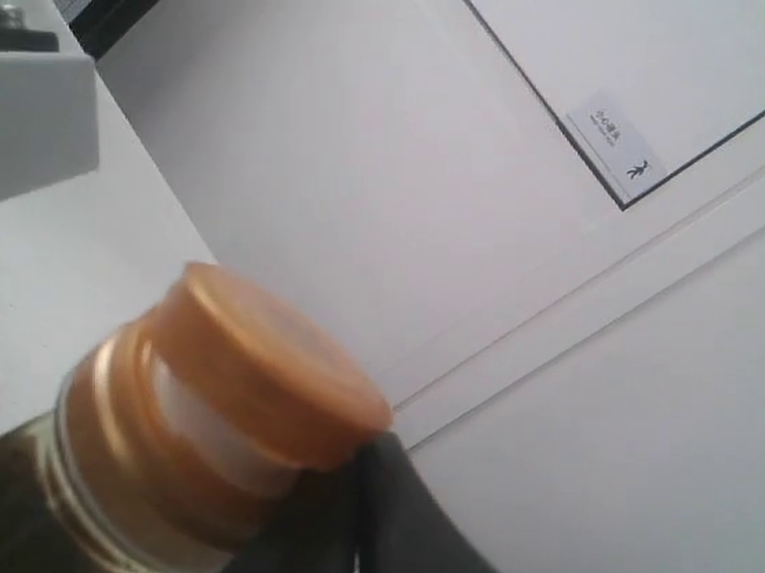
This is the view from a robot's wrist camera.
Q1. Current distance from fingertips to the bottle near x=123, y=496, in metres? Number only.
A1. 0.039

